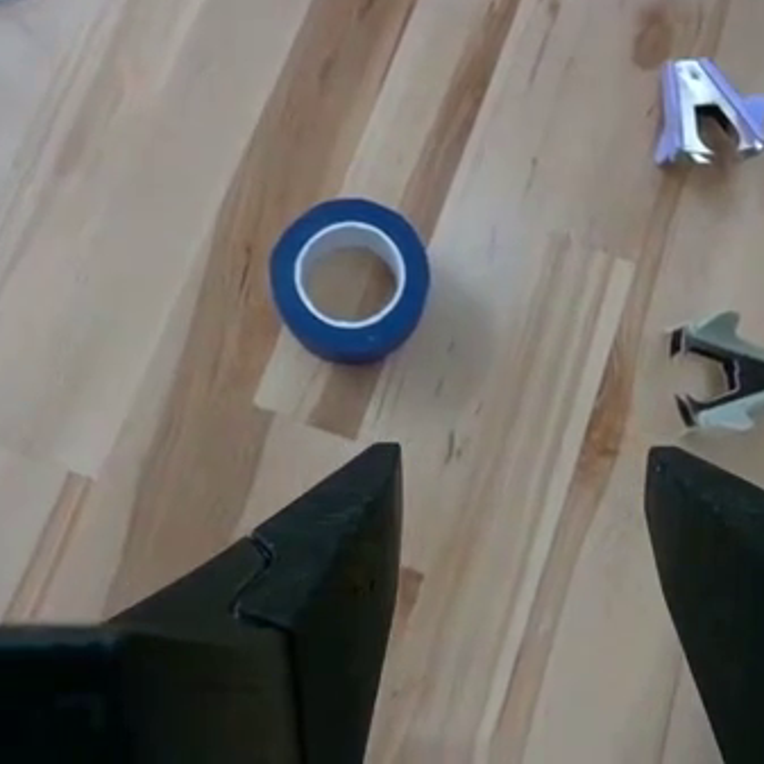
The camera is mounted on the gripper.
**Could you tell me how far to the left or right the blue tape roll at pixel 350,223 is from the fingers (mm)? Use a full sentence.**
Relative to the jaws, the side-to-side position of the blue tape roll at pixel 350,223 is 53mm to the left.

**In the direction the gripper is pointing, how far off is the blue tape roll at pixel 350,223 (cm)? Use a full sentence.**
Depth-wise, along the approach, the blue tape roll at pixel 350,223 lies in front of the fingers by 19.0cm.

